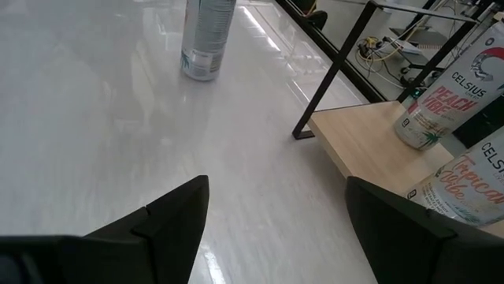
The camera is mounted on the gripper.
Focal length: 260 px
[request] fingertips to the white palm-tree can @ (468, 87), full move in tool frame pls
[reply] 8.7 in to the right, then 0.6 in up, then 7.2 in forward
